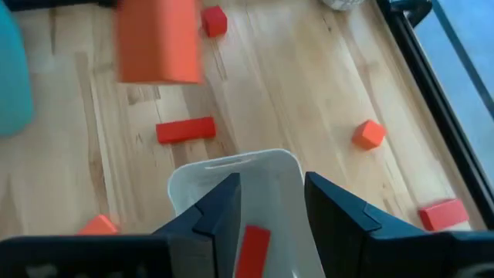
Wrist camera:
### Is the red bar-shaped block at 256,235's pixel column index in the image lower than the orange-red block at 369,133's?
yes

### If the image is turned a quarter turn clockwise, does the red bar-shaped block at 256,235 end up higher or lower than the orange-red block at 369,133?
higher

